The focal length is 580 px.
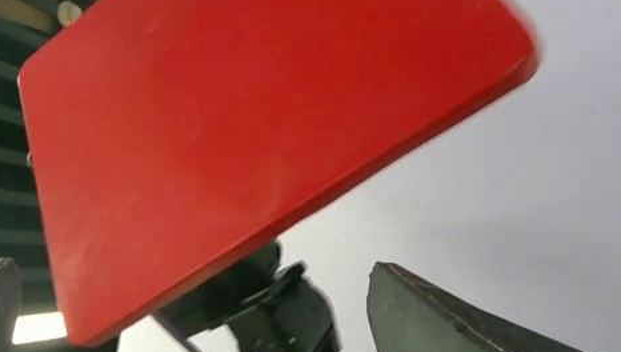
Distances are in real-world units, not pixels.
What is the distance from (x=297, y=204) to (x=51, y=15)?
3048mm

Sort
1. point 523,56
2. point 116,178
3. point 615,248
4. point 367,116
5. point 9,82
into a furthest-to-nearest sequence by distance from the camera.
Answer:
1. point 9,82
2. point 615,248
3. point 116,178
4. point 367,116
5. point 523,56

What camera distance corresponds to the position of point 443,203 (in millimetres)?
806

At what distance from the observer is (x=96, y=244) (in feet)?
0.937

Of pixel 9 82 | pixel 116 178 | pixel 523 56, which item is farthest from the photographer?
pixel 9 82

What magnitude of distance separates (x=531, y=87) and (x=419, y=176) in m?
0.176

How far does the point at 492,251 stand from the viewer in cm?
78.0

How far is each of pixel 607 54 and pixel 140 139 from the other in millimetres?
648

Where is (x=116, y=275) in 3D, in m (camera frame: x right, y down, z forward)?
(-0.095, 0.049, 0.273)

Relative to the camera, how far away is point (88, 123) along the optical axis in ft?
1.052

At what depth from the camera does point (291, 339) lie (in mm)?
436

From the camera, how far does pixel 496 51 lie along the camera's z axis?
0.230 metres

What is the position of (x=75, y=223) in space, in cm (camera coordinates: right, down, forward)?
(-12.7, 2.6, 29.7)

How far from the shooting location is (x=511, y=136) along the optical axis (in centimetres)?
78.5

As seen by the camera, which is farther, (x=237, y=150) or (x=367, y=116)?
(x=237, y=150)

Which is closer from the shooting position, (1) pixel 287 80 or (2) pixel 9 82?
(1) pixel 287 80

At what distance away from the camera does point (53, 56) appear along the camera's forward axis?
0.360m

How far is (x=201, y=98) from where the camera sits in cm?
28.8

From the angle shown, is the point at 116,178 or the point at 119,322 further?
the point at 116,178

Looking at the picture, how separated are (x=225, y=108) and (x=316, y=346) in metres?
0.242

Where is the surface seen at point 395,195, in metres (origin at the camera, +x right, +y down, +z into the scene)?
(0.113, 0.027, 0.829)

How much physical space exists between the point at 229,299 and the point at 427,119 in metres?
0.278

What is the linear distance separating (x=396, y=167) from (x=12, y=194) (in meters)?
2.743
